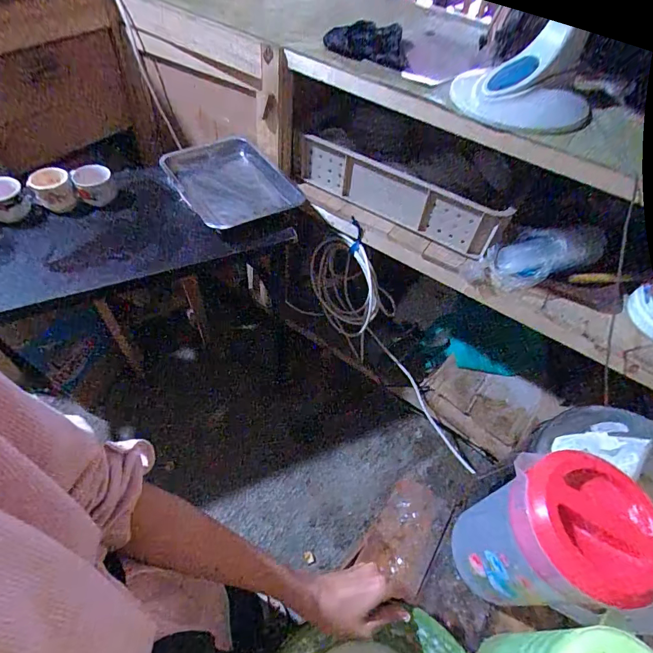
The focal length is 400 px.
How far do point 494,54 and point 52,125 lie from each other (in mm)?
1162

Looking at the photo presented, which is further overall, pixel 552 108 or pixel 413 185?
pixel 413 185

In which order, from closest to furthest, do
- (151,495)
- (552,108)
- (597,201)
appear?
(151,495) < (552,108) < (597,201)

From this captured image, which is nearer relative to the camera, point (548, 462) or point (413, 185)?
point (548, 462)

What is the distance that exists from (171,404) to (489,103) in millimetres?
1279

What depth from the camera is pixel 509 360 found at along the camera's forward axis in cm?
134.4

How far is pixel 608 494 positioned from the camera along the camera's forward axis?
0.38m

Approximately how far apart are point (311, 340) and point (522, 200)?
78.6 cm

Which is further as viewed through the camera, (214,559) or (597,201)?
(597,201)

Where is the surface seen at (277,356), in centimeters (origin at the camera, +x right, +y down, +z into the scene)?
(-18.0, 11.1, 147.4)

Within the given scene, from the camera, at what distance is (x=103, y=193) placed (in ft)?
3.08

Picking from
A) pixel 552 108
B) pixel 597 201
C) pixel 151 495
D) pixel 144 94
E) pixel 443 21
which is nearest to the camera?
pixel 151 495

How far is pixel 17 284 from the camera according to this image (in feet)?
2.84

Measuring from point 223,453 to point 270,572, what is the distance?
115.6cm

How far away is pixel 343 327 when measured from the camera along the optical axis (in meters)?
1.30

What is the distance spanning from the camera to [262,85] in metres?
1.02

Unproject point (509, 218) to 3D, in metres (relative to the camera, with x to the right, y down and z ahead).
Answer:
(0.435, -0.256, 0.948)

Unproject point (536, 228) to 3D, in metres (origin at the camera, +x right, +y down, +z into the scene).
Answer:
(0.504, -0.236, 0.957)

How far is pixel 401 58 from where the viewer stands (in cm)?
111.3

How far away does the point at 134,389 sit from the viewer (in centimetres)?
131.9

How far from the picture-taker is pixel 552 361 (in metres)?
1.28

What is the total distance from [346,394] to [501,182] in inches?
35.11

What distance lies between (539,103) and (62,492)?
971 millimetres
